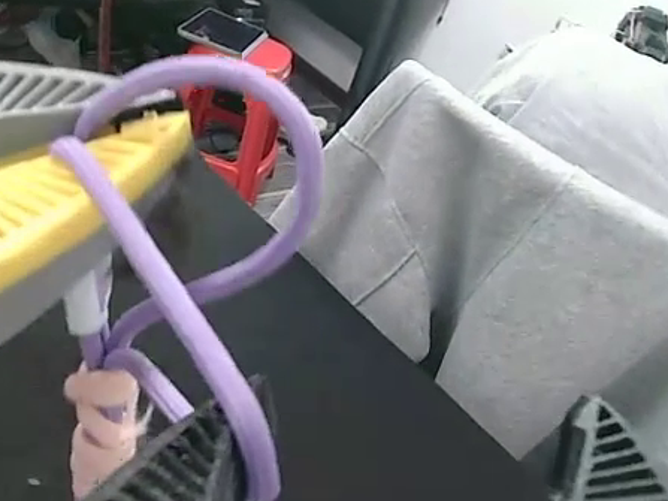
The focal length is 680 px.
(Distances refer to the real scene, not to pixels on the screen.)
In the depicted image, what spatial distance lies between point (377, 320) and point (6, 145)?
53.5cm

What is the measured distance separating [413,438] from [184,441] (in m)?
0.471

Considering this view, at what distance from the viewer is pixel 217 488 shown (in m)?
0.103

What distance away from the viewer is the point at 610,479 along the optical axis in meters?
0.107

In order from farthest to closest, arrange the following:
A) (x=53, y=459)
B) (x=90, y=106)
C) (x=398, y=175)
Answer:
(x=398, y=175), (x=53, y=459), (x=90, y=106)

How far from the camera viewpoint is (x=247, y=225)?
72.1cm

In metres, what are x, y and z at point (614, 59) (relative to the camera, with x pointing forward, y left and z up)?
(0.700, -0.283, 0.192)

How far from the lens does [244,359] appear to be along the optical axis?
0.568m

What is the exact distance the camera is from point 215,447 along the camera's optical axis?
0.357 feet

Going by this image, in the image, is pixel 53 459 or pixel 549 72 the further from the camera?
pixel 549 72

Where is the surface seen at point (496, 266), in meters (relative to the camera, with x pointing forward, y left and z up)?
(0.603, -0.145, -0.015)

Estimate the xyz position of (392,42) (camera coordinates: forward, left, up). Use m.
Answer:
(2.704, -0.228, 0.811)

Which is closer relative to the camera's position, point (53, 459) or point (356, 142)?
point (53, 459)

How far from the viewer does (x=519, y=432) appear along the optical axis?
650 mm

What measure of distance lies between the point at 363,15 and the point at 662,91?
209.0cm

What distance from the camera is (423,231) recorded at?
2.118 feet

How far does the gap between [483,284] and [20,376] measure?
39.0cm

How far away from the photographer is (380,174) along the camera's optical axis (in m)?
0.642

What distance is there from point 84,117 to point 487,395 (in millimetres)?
535

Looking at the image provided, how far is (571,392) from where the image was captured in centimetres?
62.3

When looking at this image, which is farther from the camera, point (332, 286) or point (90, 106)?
point (332, 286)

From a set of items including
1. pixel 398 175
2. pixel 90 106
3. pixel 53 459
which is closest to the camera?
pixel 90 106

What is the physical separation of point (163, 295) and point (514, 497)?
479 mm
